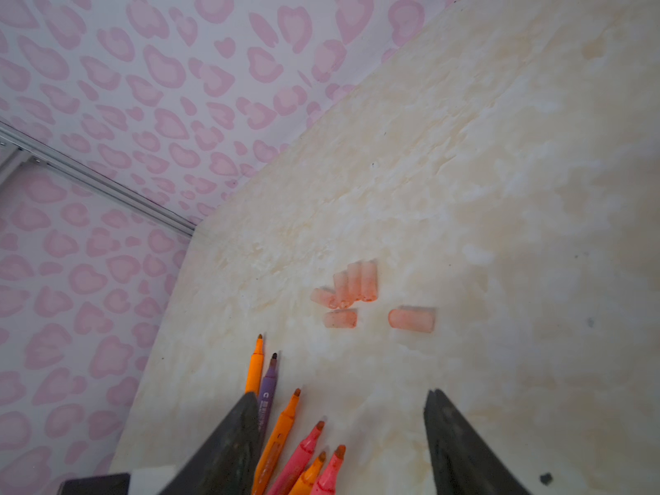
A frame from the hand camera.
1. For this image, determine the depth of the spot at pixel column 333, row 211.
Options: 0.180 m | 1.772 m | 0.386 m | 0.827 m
0.386 m
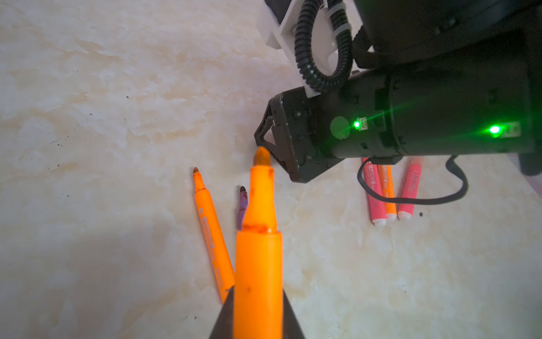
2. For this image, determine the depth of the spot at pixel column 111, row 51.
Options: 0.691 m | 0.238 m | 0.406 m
0.238 m
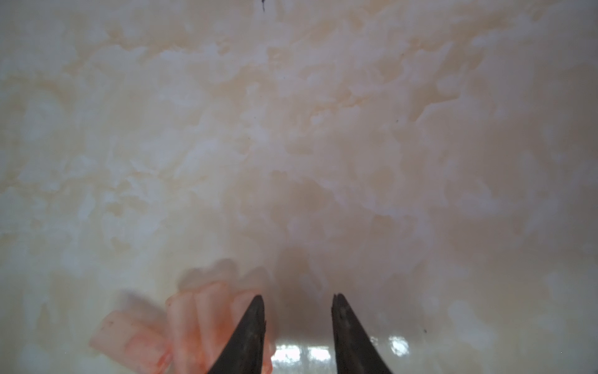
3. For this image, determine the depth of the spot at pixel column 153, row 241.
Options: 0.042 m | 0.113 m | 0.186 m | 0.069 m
0.113 m
